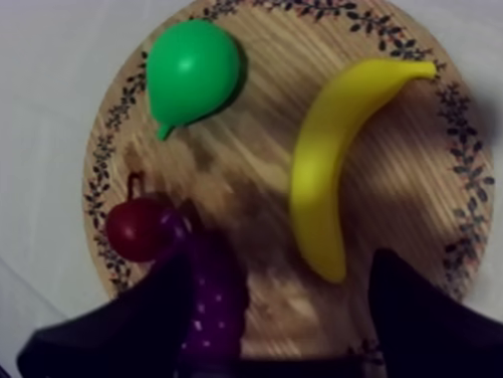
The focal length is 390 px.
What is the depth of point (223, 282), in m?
0.231
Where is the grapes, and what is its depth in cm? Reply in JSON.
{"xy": [215, 303], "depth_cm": 22.6}
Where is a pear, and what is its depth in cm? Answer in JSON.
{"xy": [191, 71], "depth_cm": 22.3}
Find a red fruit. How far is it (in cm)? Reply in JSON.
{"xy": [136, 228], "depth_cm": 24.1}
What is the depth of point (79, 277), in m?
0.304
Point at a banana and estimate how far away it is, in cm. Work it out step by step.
Location: (334, 161)
Edges: (301, 252), (386, 58)
Size in the image = √((386 - 301)² + (252 - 58)²) = 212 px
Physical size ≈ 12.8 cm
Depth = focal length · physical size / size in the image = 390 · 12.8 / 212 = 23.5 cm
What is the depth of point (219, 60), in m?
0.229
